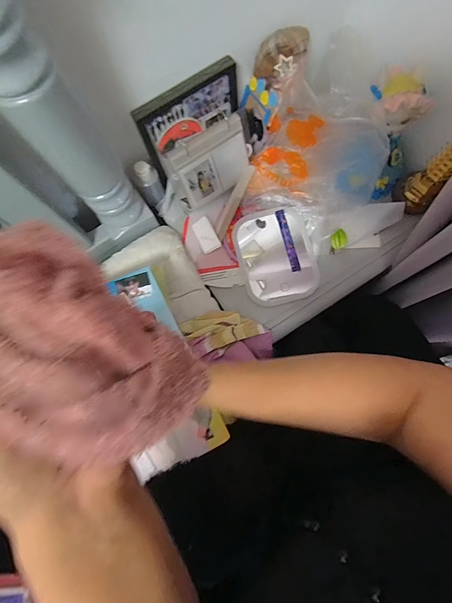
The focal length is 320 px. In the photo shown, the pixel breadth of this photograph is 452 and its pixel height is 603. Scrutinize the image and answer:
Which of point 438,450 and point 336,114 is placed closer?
point 438,450

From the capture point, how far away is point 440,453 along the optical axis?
0.231 m

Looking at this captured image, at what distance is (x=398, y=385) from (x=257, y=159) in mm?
492

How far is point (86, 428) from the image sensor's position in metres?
0.130

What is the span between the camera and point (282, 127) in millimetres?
587

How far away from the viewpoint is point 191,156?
0.542 m

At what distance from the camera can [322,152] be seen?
0.574 metres

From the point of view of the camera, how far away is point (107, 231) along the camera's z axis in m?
0.571

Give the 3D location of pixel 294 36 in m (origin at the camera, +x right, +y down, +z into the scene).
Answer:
(0.103, -0.397, 0.481)

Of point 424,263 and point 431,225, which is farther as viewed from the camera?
point 424,263

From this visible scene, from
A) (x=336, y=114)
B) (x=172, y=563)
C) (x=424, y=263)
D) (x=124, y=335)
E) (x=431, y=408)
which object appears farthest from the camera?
(x=424, y=263)

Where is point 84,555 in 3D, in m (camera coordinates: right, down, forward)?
(-0.070, 0.125, 0.158)

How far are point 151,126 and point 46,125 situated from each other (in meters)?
0.205

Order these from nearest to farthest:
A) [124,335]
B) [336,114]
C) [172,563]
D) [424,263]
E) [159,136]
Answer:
[124,335], [172,563], [336,114], [159,136], [424,263]

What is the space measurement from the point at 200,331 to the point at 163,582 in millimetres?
383

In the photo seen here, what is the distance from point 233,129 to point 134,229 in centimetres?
24.4

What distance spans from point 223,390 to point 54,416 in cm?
20.3

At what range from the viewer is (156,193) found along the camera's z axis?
611mm

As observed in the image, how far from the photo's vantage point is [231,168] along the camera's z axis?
0.600 m

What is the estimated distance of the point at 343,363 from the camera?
0.304 m

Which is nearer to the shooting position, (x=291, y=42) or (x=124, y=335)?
(x=124, y=335)

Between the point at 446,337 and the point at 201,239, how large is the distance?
1.748ft

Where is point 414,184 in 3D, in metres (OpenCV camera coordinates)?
(0.342, -0.212, 0.581)
